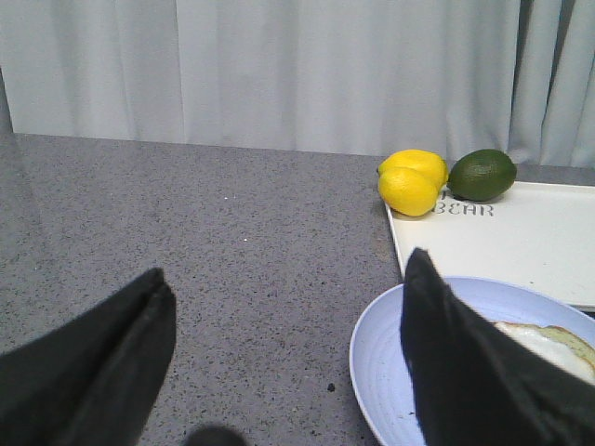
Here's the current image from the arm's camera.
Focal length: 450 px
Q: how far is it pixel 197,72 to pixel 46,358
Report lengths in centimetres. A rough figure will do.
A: Roughly 68 centimetres in a straight line.
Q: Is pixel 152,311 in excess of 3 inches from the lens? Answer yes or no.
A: Yes.
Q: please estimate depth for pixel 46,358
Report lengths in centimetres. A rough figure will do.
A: It's 7 centimetres away.
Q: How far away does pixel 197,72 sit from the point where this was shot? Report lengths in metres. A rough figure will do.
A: Maybe 0.70 metres.
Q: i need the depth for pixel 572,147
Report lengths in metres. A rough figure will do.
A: That's 0.74 metres.
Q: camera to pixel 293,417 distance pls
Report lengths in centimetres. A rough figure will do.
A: Somewhere near 32 centimetres.
